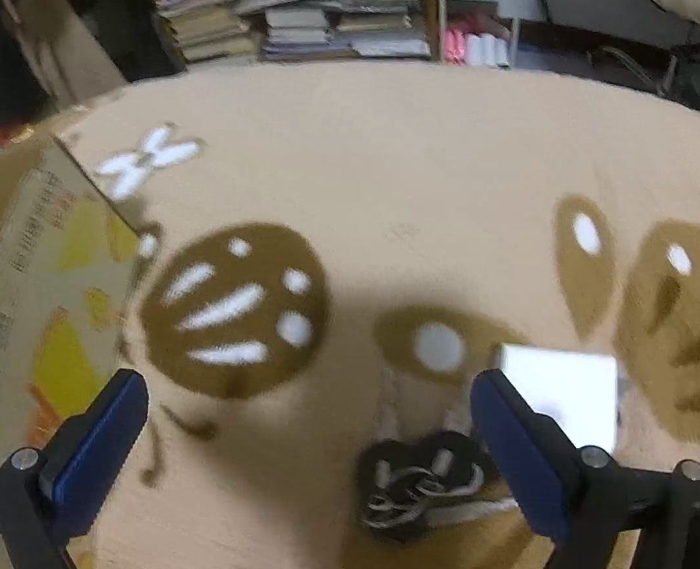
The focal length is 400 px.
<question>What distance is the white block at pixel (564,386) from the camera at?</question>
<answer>It's 16.5 cm away.</answer>
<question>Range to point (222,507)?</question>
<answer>Estimated at 17.4 cm.</answer>
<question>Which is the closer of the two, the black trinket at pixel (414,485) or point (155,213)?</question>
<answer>The black trinket at pixel (414,485) is closer.</answer>
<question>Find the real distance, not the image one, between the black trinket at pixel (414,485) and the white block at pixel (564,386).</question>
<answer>8.2 cm</answer>
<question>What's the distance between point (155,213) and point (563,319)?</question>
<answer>Around 27.7 cm.</answer>
